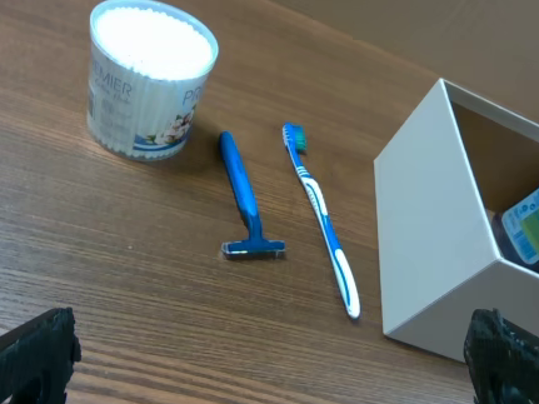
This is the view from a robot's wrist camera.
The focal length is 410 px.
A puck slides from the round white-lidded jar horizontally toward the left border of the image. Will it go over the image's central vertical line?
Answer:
no
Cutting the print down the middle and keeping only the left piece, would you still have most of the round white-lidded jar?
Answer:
yes
